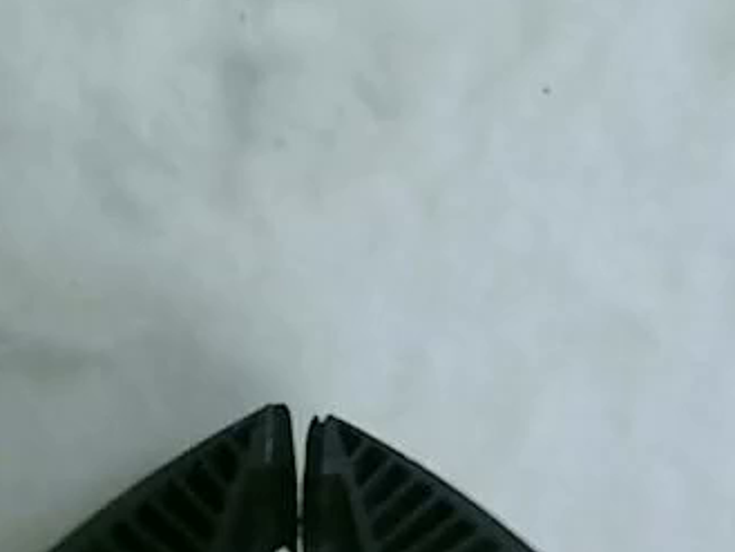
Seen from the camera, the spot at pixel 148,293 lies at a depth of 157 millimetres.
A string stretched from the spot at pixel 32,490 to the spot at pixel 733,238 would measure 131 millimetres.
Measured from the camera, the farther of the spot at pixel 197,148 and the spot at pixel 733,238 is the spot at pixel 733,238.
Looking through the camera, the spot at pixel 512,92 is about 174 millimetres away.
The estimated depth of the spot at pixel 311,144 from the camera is 164 millimetres.
